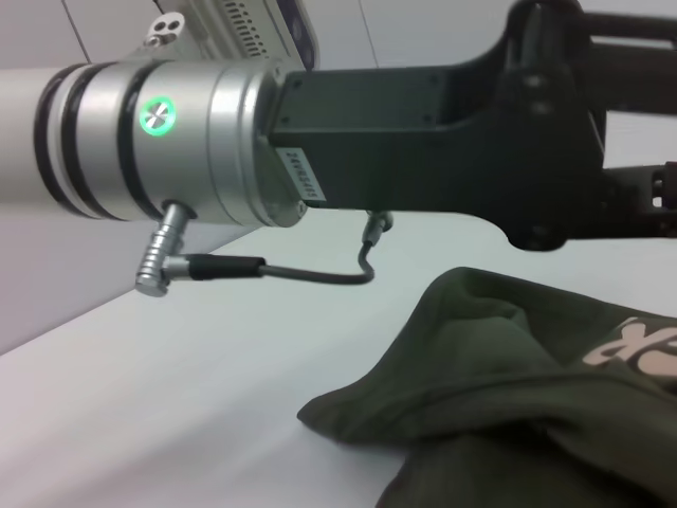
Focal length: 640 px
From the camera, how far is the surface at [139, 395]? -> roughly 52.8 centimeters
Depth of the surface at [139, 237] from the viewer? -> roughly 79.1 centimeters
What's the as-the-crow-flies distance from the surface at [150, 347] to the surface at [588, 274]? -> roughly 39.6 centimeters
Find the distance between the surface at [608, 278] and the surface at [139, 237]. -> roughly 55.4 centimeters
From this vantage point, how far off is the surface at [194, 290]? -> roughly 72.1 centimeters
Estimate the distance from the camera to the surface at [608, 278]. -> roughly 45.6 centimeters
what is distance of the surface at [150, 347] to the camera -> roughly 61.3 centimeters
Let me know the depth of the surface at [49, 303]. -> roughly 74.5 centimeters
